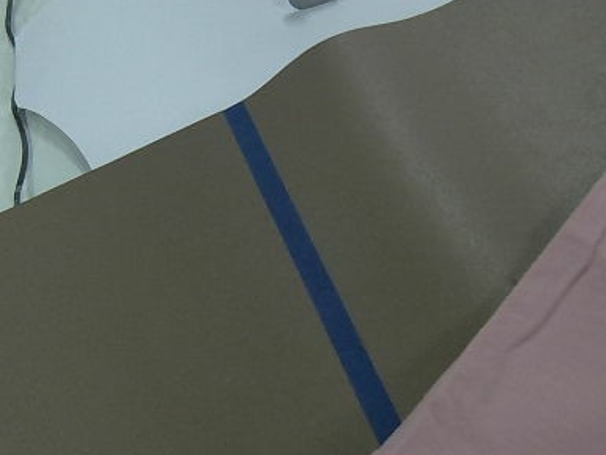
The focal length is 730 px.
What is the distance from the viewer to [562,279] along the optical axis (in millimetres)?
259

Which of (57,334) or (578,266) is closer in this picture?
(578,266)

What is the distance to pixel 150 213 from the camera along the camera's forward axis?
0.31 meters

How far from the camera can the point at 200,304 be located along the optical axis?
0.28 metres

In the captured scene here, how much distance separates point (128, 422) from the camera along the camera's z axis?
0.27 meters

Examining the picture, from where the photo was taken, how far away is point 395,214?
28.6 centimetres

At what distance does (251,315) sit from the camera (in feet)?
0.91

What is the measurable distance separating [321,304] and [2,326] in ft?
0.44

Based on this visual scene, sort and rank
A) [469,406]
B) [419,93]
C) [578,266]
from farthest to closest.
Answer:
[419,93] → [578,266] → [469,406]

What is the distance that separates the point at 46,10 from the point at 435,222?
1.291 ft

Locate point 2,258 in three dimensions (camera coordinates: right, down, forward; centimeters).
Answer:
(-13.0, 1.4, 31.4)

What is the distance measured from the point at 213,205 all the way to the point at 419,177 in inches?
3.35

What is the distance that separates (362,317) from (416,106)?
0.319 ft

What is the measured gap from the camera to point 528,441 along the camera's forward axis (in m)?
0.23

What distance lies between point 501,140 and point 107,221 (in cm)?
16.6

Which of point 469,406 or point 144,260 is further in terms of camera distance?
point 144,260

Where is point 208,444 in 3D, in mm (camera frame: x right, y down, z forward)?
(-33, 77, 254)

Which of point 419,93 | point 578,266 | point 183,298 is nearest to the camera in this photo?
point 578,266

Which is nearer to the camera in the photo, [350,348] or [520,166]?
[350,348]

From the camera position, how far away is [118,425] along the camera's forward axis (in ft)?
0.87

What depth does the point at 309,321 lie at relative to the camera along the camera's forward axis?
10.66 inches

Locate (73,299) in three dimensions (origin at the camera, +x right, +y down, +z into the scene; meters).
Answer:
(-0.094, 0.030, 0.296)

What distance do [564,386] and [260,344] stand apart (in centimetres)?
10.6
